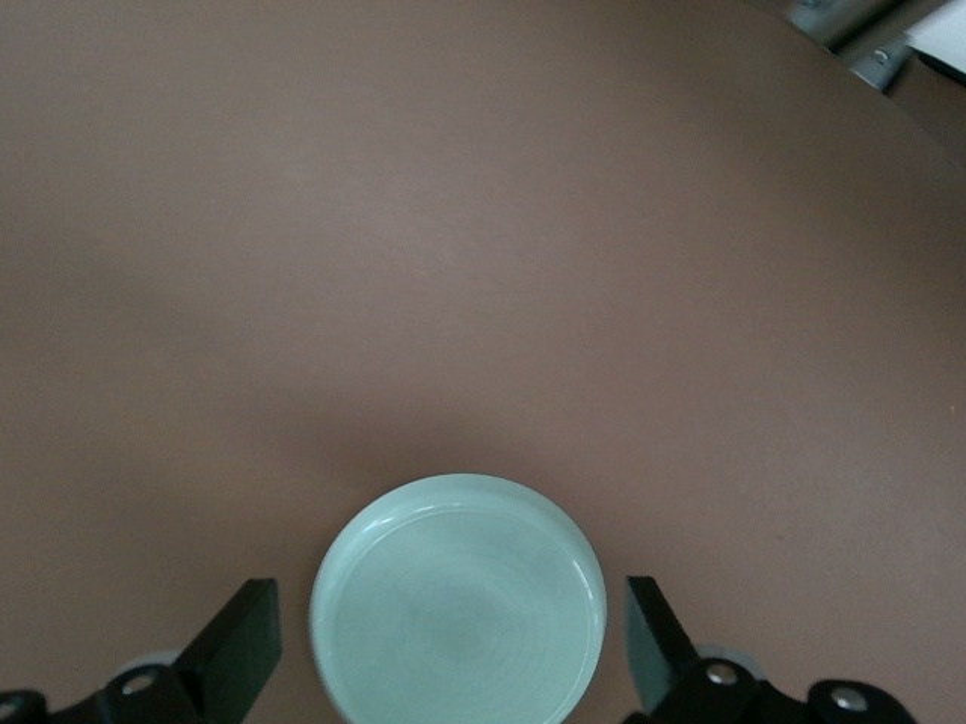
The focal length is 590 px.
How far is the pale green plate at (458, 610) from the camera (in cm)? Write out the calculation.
Real size ≈ 17.5 cm
Edges: (311, 598), (604, 598)
Apparent size = 604 - 311 = 293 px
Distance = focal length × real size / apparent size = 590 × 17.5 / 293 = 35.2 cm
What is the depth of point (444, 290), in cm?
34.9
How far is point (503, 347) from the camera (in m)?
0.353
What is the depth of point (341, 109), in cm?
33.7
